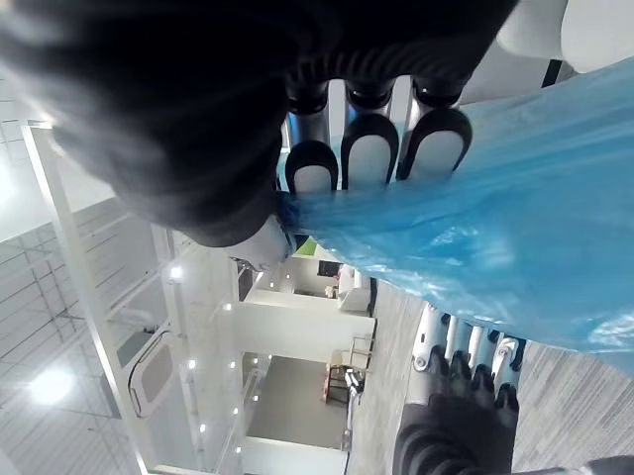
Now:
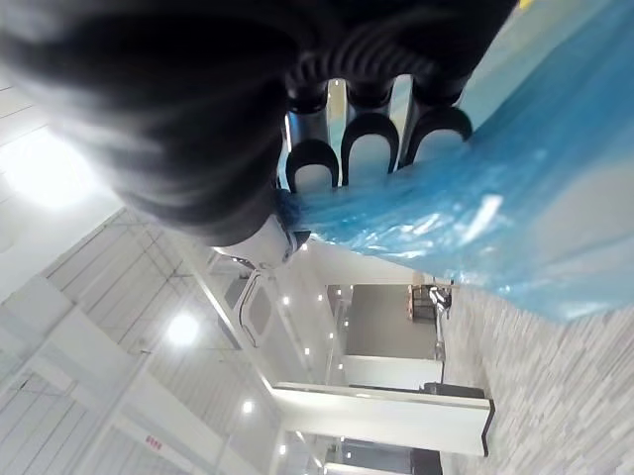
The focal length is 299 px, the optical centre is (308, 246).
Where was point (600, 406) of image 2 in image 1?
out of view
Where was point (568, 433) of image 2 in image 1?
out of view
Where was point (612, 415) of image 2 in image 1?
out of view
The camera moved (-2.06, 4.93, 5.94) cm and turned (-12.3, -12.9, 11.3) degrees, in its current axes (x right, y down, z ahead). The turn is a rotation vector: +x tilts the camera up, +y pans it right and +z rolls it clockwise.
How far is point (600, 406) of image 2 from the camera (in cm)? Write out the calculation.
Same point in image 1: out of view, so can't triangulate
Depth by eye ≈ 125.2 cm
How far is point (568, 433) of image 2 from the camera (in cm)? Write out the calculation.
Same point in image 1: out of view, so can't triangulate
Depth by eye ≈ 150.7 cm
